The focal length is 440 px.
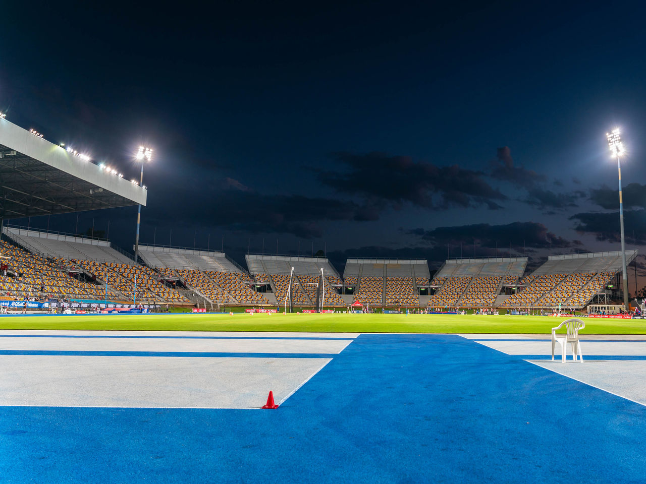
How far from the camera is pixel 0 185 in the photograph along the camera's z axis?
51.4 m

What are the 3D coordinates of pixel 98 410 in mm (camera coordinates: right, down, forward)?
(-3049, 2282, 5938)

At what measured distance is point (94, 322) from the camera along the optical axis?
28500 mm

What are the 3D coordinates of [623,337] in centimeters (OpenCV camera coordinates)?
(1416, 448, 2062)

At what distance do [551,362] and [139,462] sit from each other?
10146 mm

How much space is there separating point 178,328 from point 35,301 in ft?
100

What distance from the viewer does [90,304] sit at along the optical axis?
52.1 metres

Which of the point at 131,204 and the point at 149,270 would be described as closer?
the point at 131,204

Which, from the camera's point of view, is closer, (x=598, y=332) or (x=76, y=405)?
(x=76, y=405)

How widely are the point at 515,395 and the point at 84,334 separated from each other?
18.9 metres

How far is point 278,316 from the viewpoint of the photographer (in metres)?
49.5

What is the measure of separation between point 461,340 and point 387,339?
309cm

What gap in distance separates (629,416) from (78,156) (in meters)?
55.0

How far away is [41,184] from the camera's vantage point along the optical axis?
52.6 meters

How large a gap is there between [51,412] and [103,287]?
6347 centimetres

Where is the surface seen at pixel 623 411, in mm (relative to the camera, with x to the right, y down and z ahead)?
(4119, 2332, 6012)

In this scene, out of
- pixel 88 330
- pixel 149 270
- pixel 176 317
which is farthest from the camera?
pixel 149 270

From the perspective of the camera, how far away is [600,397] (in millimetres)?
6914

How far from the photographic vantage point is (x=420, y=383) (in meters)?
8.16

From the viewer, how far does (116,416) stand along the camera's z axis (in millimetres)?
5629

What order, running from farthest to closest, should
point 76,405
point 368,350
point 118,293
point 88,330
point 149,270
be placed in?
point 149,270
point 118,293
point 88,330
point 368,350
point 76,405

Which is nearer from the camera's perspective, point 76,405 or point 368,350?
point 76,405

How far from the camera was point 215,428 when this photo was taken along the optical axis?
5.12 meters
